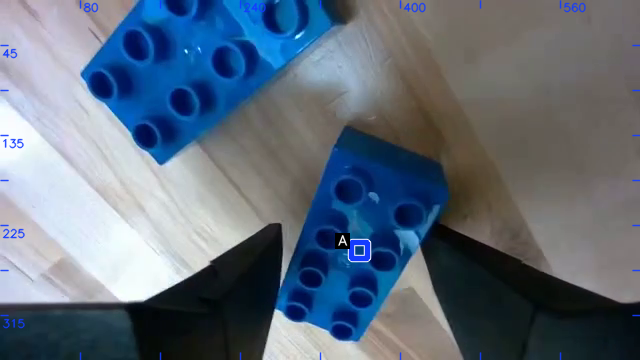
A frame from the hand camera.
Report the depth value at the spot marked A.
8.9 cm.
